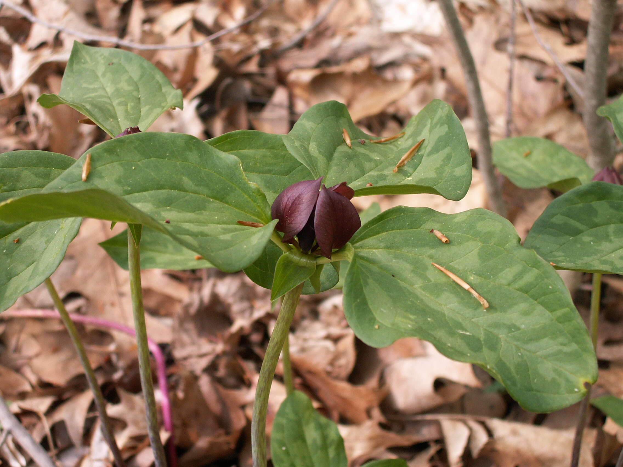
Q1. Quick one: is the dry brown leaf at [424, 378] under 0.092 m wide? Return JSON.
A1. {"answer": true}

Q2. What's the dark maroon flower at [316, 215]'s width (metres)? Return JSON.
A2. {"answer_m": 0.026}

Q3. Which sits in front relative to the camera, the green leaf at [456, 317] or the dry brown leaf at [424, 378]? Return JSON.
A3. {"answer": "green leaf"}

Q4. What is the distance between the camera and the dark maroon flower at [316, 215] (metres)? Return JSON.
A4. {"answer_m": 0.214}

